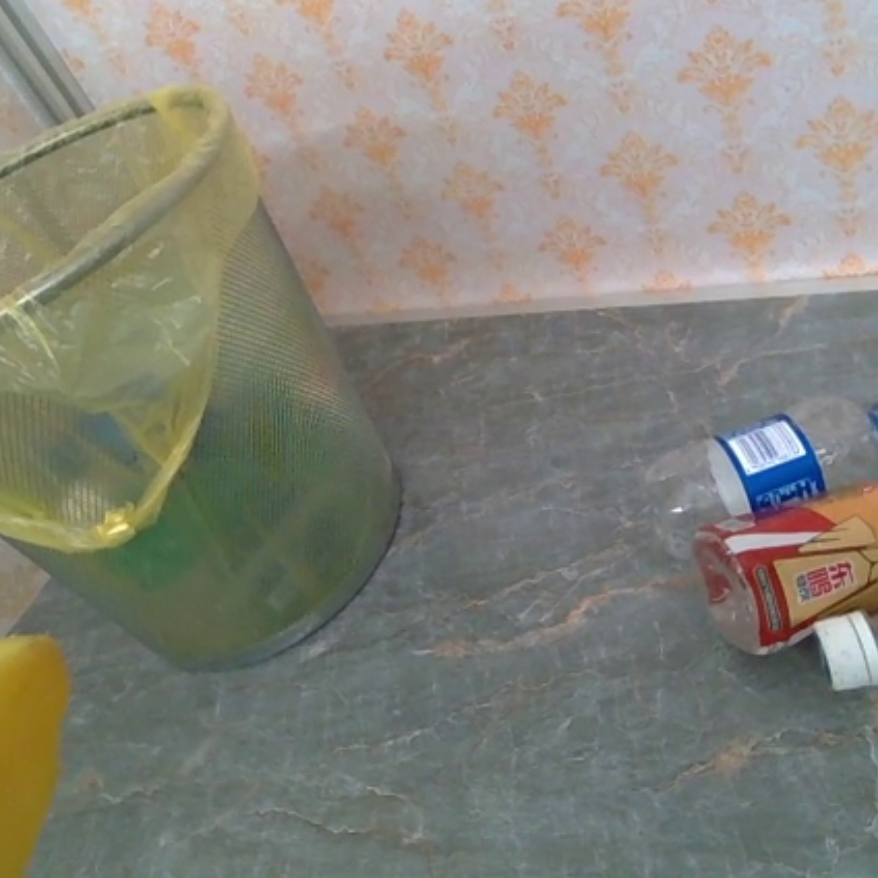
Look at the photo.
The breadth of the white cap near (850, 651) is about 2.2 centimeters.
